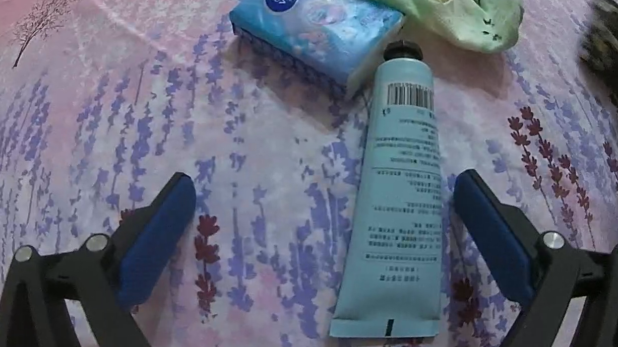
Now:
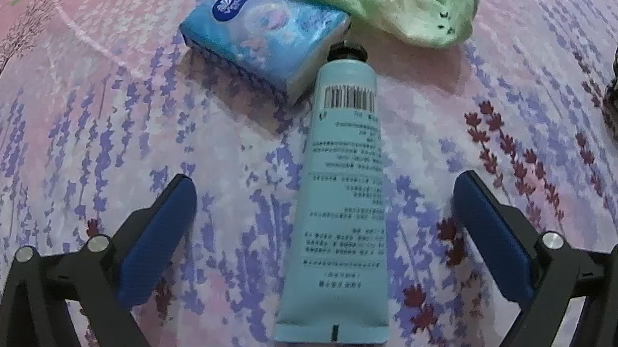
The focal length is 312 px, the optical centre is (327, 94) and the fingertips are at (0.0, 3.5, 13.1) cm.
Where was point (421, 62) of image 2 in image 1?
[468, 66]
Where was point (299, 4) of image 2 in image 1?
[355, 1]
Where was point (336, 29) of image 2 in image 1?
[393, 28]
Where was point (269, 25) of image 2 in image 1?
[327, 20]
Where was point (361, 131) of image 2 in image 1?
[423, 128]
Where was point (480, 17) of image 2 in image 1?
[519, 26]
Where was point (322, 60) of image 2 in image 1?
[380, 57]
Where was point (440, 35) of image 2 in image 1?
[488, 41]
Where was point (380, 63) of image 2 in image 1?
[431, 64]
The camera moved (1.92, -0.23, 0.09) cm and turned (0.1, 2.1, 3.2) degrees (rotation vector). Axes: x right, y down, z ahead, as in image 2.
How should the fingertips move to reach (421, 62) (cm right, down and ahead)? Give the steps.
Same point in image 1: (468, 66)
Lens distortion: too large to triangulate
Estimated depth ≈ 15.1 cm
Right of the camera ≈ 4.7 cm
Down from the camera ≈ -1.6 cm
Offset = (right, down, depth) − fingertips = (4.7, -1.6, 15.1) − (0.0, 3.5, 13.1) = (4.7, -5.1, 2.0) cm
Between the fingers? no
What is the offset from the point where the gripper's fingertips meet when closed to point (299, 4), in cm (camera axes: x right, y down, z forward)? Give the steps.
Same point in image 1: (355, 1)
Lens distortion: small
With the camera's turn undone = (355, 1) rotated by (-0.1, -2.1, -3.2) degrees = (338, 1)
Shift in x = 338 − 299 = 39 px
Pixels from centre = 338 − 327 = 11 px
Depth = (focal length × move right − pixels from centre × move ahead) ÷ shift = (312 × 1.92 − 11 × 0.09) ÷ 39 = (599.04 − 0.99) ÷ 39 = 598.05 ÷ 39 = 15.3 cm
Right of the camera = (x − centre x) × depth ÷ focal length = (299 − 327) × 15.3 ÷ 312 = -1.4 cm
Down from the camera = (y − centre y) × depth ÷ focal length = (4 − 94) × 15.3 ÷ 312 = -4.4 cm
Offset = (right, down, depth) − fingertips = (-1.4, -4.4, 15.3) − (0.0, 3.5, 13.1) = (-1.4, -7.9, 2.2) cm
Between the fingers? no
